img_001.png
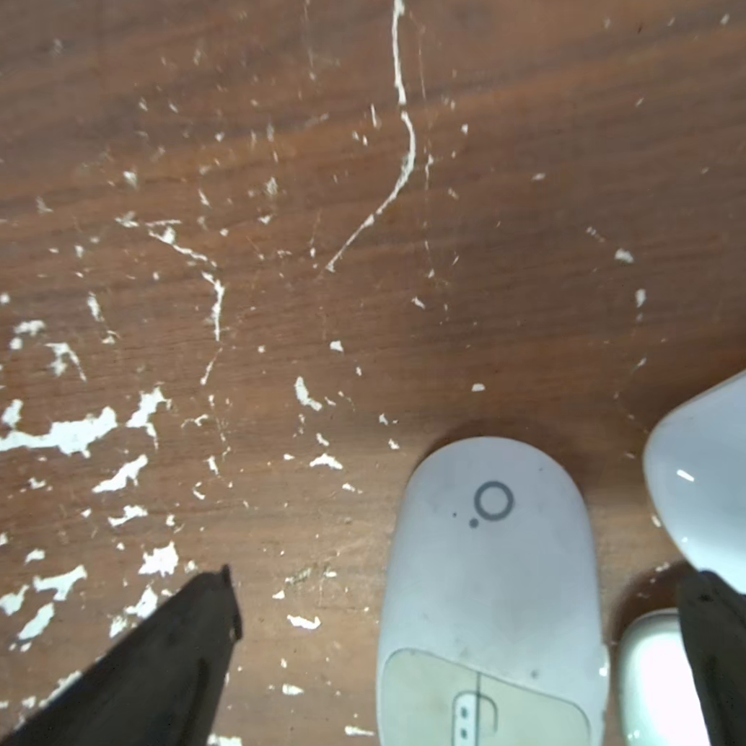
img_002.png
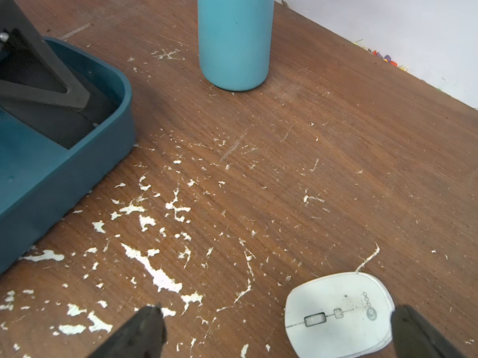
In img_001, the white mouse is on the right.
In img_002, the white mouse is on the right.
